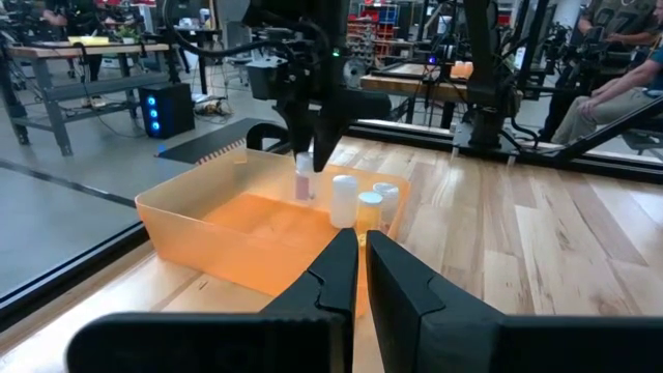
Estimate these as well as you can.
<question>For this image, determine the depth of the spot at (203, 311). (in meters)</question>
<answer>roughly 0.298 m</answer>
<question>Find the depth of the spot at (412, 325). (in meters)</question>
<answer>roughly 0.061 m</answer>
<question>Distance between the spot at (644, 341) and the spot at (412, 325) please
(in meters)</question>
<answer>roughly 0.032 m</answer>
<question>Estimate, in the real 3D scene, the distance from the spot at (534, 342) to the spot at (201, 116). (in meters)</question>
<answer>roughly 4.497 m</answer>
